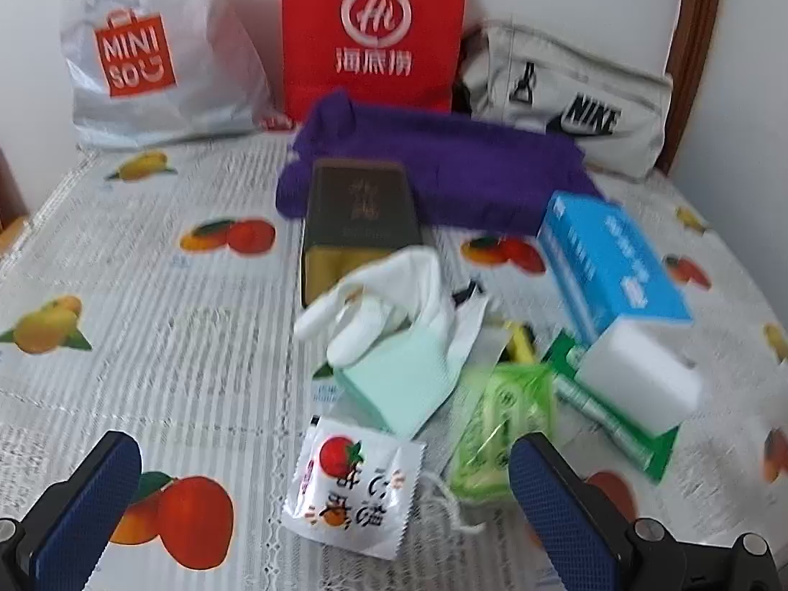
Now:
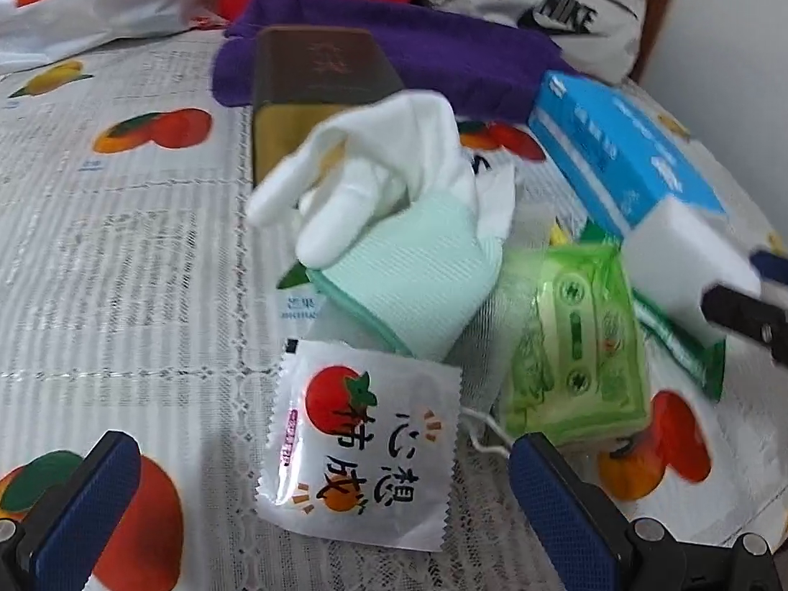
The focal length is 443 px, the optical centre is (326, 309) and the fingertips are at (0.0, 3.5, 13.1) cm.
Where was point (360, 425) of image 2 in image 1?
[351, 474]
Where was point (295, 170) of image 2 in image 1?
[326, 307]
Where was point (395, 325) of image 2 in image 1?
[384, 412]
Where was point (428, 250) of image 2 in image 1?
[411, 365]
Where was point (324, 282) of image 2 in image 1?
[343, 378]
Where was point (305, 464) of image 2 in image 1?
[315, 495]
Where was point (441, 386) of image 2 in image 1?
[408, 455]
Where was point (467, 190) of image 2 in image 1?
[442, 324]
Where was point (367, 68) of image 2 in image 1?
[392, 211]
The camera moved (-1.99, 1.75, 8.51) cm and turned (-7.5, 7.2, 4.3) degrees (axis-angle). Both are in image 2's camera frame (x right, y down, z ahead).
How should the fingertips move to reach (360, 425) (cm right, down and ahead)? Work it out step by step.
In image 1: (351, 474)
Lens distortion: small
Corrected for the turn = (351, 474) rotated by (7.5, -7.2, -4.3) degrees = (305, 410)
Disparity in x = 305 - 360 = -55 px
Pixels from centre = 305 - 326 = -21 px
Depth = (focal length * move right - pixels from centre * move ahead) / disparity = (443 * (-1.99) - (-21) * 8.51) / (-55) = (-881.57 - (-178.71)) / (-55) = -702.86 / (-55) = 12.8 cm
Right of the camera = (x - centre x) * depth / focal length = (360 - 326) * 12.8 / 443 = 1.0 cm
Down from the camera = (y - centre y) * depth / focal length = (425 - 309) * 12.8 / 443 = 3.4 cm
Offset = (right, down, depth) - fingertips = (1.0, 3.4, 12.8) - (0.0, 3.5, 13.1) = (1.0, -0.1, -0.3) cm
If I closed now, would that point be between the fingertips? yes
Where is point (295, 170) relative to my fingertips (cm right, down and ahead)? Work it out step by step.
In image 1: (326, 307)
Lens distortion: too large to triangulate
Depth ~ 15.1 cm
Right of the camera ~ -1.1 cm
Down from the camera ~ -4.9 cm
Offset = (right, down, depth) - fingertips = (-1.1, -4.9, 15.1) - (0.0, 3.5, 13.1) = (-1.1, -8.4, 2.0) cm
If I closed now, would that point be between the fingertips? no
